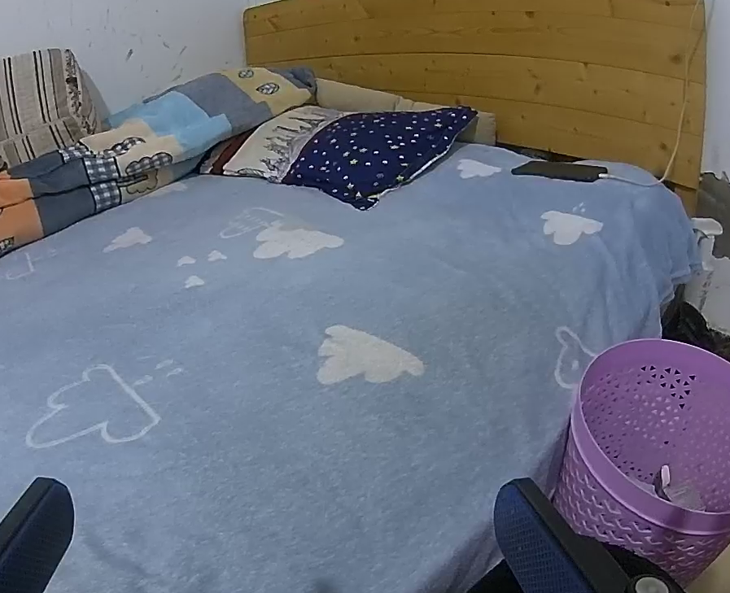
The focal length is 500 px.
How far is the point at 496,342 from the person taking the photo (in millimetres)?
463

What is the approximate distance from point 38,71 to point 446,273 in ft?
3.559

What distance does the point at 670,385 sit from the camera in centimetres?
43.9

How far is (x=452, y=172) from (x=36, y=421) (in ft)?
2.495

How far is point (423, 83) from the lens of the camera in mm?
1103

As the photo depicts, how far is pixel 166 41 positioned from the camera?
129.1cm

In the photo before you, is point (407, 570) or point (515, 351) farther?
point (515, 351)

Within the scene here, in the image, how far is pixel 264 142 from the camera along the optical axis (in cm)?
105.2

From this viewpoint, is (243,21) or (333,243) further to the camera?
(243,21)

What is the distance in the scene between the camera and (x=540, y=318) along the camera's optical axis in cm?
49.3

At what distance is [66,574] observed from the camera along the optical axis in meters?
0.243

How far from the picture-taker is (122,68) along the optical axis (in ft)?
4.000

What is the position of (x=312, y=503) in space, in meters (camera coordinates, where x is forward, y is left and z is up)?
(0.316, 0.033, -0.139)

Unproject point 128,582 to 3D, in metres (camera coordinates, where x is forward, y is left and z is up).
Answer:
(0.248, 0.143, -0.179)

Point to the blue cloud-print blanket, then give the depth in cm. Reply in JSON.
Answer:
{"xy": [206, 365], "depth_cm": 44.6}

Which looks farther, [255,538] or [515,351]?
[515,351]

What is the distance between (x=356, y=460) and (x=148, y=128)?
919 millimetres

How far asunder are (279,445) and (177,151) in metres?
0.849
